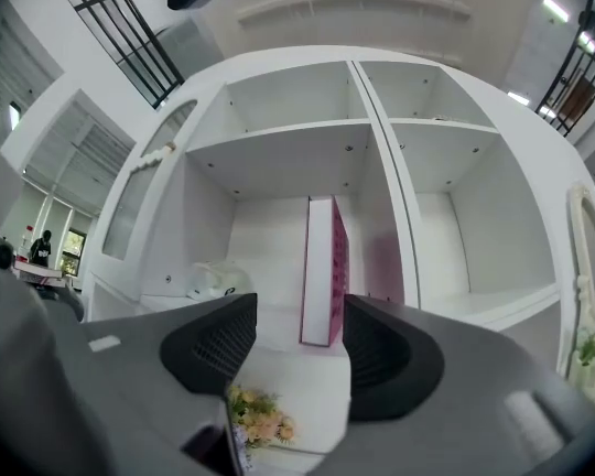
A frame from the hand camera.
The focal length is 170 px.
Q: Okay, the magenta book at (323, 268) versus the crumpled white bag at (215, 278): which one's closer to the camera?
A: The magenta book is nearer the lens.
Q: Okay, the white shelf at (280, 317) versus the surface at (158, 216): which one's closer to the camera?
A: The surface at (158, 216) is nearer the lens.
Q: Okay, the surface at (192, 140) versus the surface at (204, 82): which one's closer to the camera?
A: The surface at (192, 140) is nearer the lens.
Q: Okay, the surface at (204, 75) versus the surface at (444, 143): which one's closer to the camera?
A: The surface at (444, 143) is nearer the lens.
